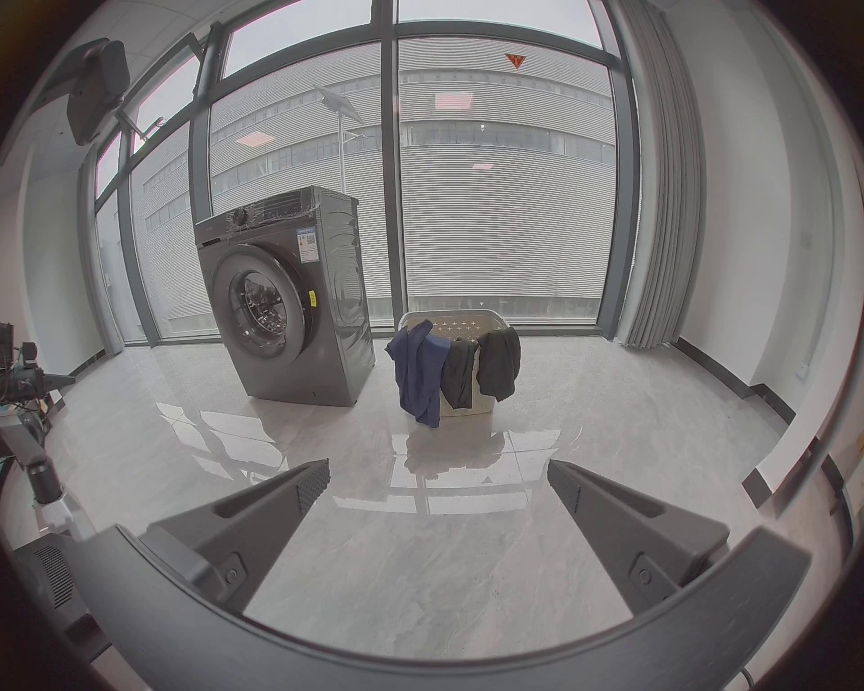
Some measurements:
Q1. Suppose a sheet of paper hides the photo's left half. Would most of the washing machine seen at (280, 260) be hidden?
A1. Yes

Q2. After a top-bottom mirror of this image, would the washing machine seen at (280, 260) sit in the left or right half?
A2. Left

